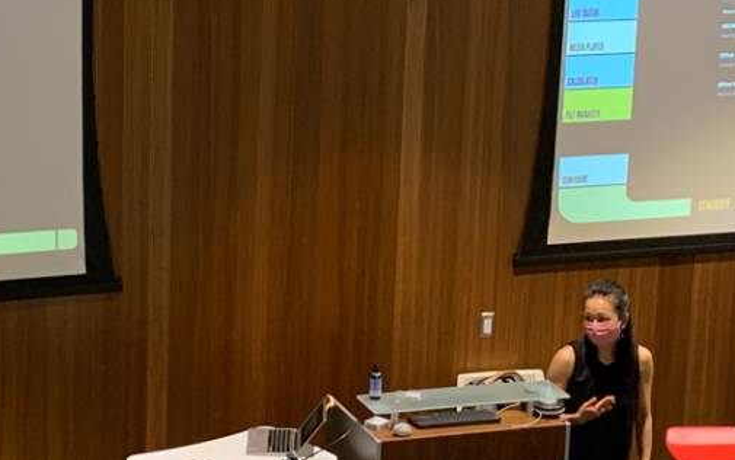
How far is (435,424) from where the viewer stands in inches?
249

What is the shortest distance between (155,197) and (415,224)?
3.21 feet

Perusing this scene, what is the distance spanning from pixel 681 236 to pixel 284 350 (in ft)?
5.30

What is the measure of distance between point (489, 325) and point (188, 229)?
4.01 feet

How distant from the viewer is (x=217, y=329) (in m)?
7.02

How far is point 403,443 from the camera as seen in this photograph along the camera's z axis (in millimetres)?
6216

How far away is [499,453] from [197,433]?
4.13 feet

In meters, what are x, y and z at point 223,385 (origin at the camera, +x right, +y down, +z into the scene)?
(-0.51, 0.55, 7.07)

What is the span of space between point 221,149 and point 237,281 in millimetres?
481

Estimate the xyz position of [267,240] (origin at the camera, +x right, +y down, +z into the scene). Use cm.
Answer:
(-35, 4, 701)

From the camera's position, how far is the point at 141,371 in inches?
274

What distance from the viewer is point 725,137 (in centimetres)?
756

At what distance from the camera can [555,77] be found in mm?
7239

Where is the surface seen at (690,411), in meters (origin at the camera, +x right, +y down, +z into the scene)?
(1.27, 0.71, 7.80)

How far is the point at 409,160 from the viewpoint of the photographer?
7.13 m

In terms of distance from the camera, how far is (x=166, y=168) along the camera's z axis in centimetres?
682

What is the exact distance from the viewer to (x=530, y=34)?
722cm

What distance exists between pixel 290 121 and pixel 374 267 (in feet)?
2.08
